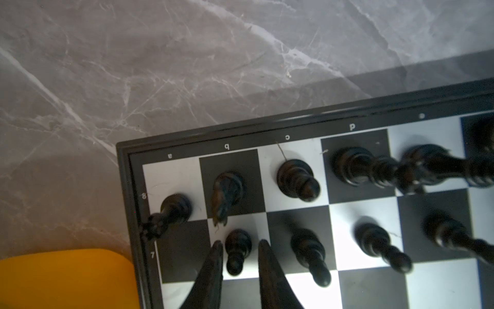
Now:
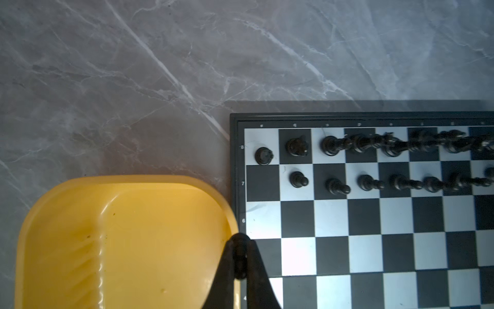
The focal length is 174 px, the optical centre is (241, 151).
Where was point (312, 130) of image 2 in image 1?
[261, 150]
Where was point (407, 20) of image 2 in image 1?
out of view
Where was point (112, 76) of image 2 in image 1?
out of view
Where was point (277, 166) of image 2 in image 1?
[204, 222]
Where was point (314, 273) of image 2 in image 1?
out of view
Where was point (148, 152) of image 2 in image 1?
[38, 208]
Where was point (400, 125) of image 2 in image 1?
[444, 113]
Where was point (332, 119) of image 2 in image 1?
[295, 126]
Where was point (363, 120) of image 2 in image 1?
[359, 117]
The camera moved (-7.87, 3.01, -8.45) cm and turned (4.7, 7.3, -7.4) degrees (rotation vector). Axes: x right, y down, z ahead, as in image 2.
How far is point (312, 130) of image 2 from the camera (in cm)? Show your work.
In image 1: (261, 150)
Lens distortion: small
With the camera's turn undone = (261, 150) rotated by (-4.7, -7.3, 7.4) degrees = (238, 165)
Parallax in x = 238 - 312 = -74 px
Pixels from centre = 238 - 241 = -3 px
Depth = (focal length · move right - pixels from centre · move ahead) / parallax = (174 · (-7.87) - (-3) · (-8.45)) / (-74) = (-1369.38 - 25.35) / (-74) = -1394.73 / (-74) = 18.8 cm
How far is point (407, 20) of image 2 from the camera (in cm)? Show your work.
In image 1: out of view, so can't triangulate
Depth by eye ≈ 21.8 cm
